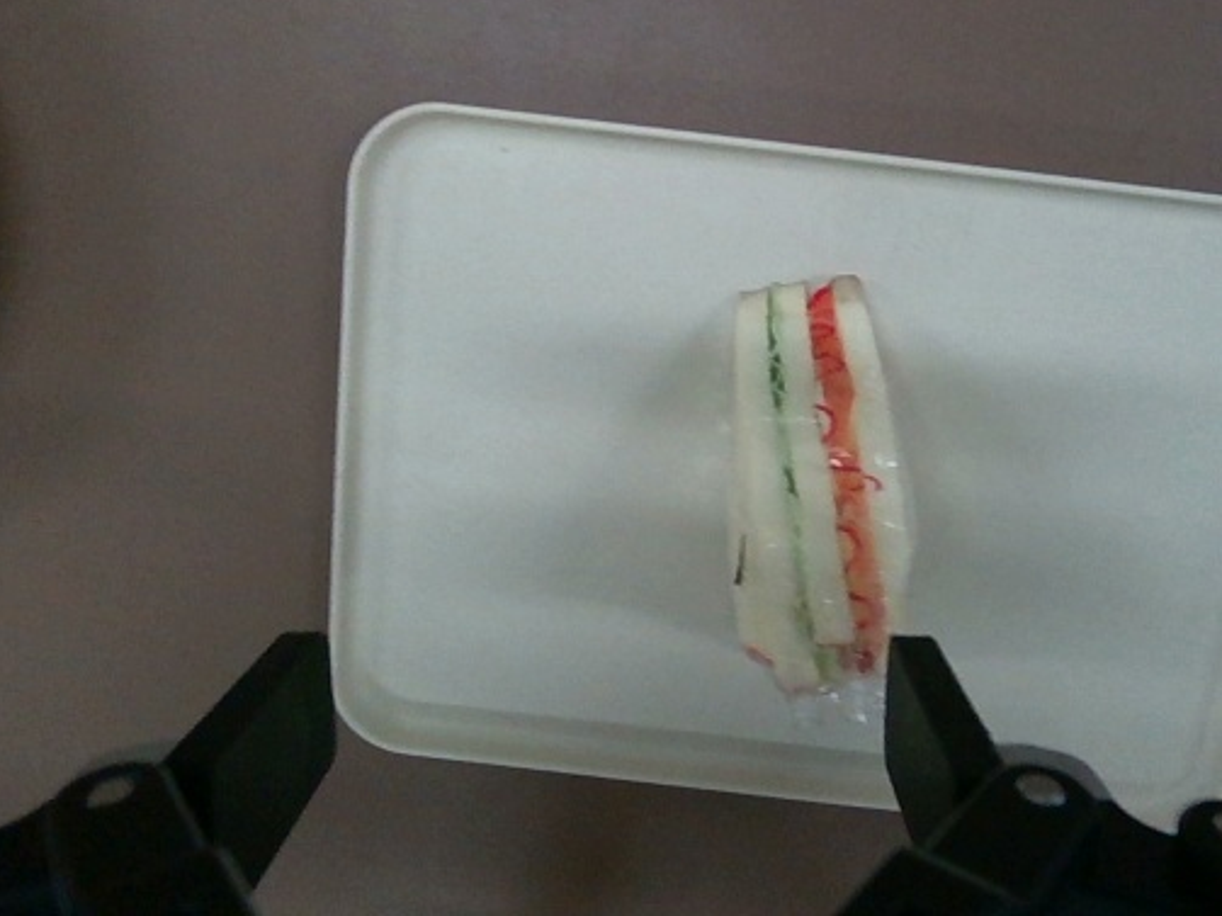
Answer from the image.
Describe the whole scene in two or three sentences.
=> A wrapped sandwich with green and red-orange fillings lies on a pale rectangular tray with rounded corners. The tray rests on a plain brownish surface. Two dark gripper fingers reach in from the bottom of the view.
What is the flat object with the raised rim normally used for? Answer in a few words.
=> Carrying or serving food
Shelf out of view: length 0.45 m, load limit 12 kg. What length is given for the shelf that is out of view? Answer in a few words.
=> 0.45 m
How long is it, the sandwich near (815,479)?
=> 14.5 centimeters
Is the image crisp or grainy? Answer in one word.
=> Grainy
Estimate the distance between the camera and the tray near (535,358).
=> 37.0 centimeters
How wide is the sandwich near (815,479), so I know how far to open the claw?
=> 6.3 centimeters
